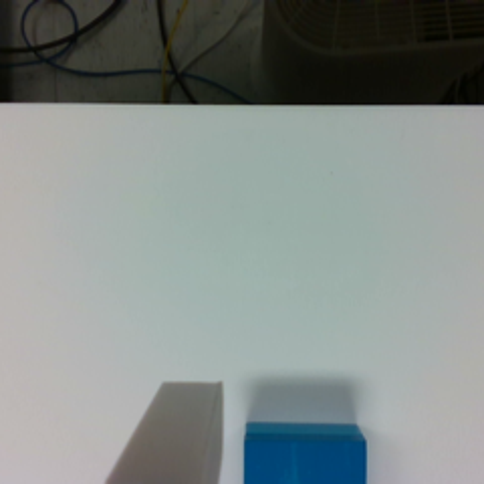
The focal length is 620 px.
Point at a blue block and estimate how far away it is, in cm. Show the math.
Position in the image: (285, 452)
Opposite edges: (245, 453), (366, 453)
Span in pixels = 366 − 245 = 121 px
Real span ≈ 6.7 cm
Depth = focal length × real span ÷ span in pixels = 620 × 6.7 ÷ 121 = 34.3 cm
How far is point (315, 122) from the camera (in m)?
0.37
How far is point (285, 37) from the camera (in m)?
0.86
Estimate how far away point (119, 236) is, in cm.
37.0
